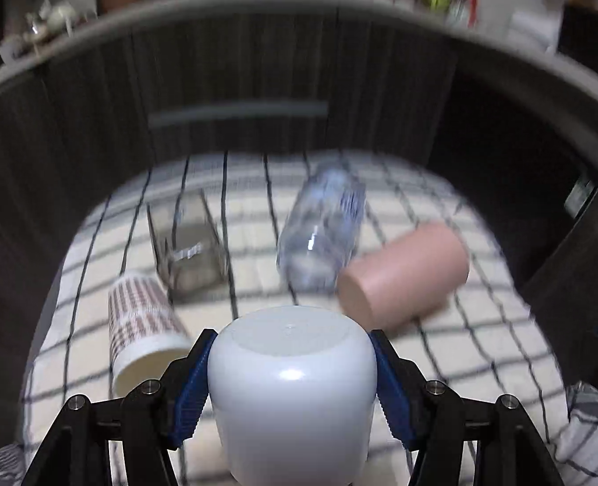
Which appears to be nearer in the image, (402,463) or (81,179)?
(402,463)

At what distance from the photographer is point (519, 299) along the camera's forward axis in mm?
260

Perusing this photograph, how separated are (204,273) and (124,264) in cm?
10.8

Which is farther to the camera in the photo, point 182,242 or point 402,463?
point 182,242

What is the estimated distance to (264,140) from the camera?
870 millimetres

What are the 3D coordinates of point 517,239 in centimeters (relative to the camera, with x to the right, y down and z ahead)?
(55.7, -2.2, 53.6)

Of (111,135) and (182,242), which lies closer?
(182,242)

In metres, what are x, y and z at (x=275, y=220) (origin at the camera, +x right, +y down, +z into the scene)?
(-0.028, -0.026, 0.321)

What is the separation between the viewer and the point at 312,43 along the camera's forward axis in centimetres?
63.9

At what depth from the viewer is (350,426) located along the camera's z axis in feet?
0.242

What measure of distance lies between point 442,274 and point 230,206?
255mm

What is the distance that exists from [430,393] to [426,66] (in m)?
0.952

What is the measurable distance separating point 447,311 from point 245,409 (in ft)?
0.804

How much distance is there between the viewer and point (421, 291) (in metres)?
0.203

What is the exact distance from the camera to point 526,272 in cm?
50.0

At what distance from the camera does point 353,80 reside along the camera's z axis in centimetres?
73.5

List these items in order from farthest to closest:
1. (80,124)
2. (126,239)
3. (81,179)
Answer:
(81,179), (80,124), (126,239)

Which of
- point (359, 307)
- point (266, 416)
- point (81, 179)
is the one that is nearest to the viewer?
point (266, 416)

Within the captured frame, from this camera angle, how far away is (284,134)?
2.820ft

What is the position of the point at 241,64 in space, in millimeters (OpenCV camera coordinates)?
(-164, -528, 667)

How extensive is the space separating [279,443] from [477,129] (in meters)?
0.877

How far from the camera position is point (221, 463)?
0.466ft

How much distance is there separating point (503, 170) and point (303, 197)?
2.089 ft
